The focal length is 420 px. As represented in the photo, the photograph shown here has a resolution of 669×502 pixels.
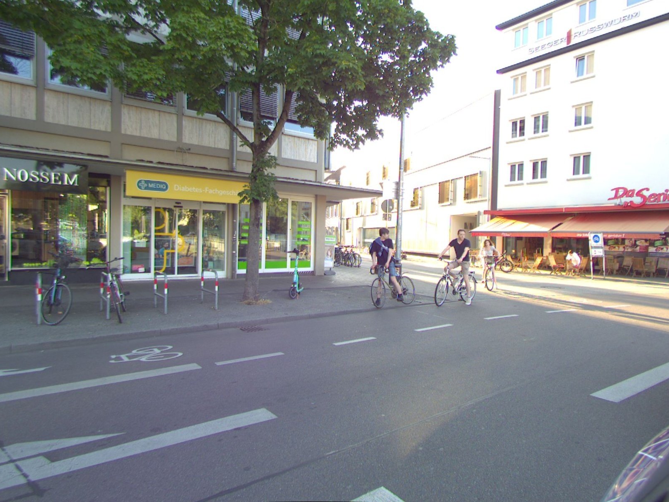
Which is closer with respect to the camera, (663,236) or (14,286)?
(14,286)

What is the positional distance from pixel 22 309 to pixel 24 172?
3.25m

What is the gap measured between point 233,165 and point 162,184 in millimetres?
3249

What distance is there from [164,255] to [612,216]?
22.5m

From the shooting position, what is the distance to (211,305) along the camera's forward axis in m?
9.01

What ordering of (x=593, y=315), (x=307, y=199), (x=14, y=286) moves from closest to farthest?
(x=593, y=315), (x=14, y=286), (x=307, y=199)

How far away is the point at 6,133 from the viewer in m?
10.1

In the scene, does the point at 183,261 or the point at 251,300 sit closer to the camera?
the point at 251,300

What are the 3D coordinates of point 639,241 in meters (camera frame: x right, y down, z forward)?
(15.99, -0.47, 22.47)

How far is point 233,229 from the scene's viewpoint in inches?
542

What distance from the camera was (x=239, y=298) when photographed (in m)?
9.98

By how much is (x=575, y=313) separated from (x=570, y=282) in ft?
28.1

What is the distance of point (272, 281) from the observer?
13210 mm

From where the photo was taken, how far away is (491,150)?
29.7 meters

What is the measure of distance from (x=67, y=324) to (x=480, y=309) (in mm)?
8210

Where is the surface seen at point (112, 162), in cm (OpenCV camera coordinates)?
(-546, -208, 995)

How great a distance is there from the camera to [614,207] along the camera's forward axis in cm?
2262

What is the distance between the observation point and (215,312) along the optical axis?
27.0 feet

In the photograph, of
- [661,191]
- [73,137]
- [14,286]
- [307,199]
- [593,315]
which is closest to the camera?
[593,315]

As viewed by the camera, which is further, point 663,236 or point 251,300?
point 663,236

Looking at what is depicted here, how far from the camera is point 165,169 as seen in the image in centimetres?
1076

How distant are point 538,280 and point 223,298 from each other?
43.1 feet

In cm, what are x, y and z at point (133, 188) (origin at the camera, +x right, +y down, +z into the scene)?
(-520, -156, 1047)
